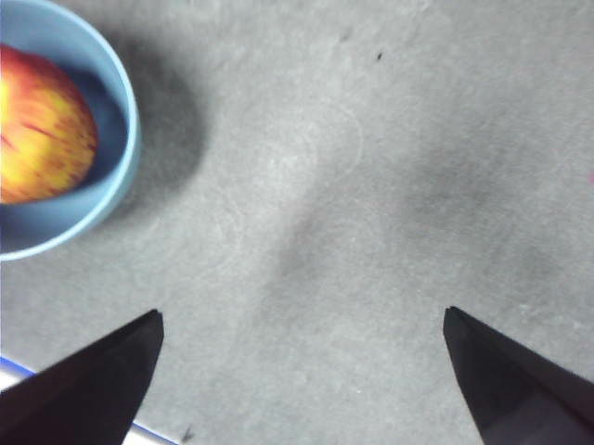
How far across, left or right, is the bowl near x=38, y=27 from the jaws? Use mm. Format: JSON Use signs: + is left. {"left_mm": 133}
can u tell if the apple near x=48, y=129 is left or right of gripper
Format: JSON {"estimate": "left"}
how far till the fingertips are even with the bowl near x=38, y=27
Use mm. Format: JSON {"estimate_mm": 125}
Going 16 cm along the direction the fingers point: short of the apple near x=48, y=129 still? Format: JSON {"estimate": false}
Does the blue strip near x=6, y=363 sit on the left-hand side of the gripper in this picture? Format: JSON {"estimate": true}
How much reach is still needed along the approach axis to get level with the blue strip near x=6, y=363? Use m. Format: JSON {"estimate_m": 0.080}
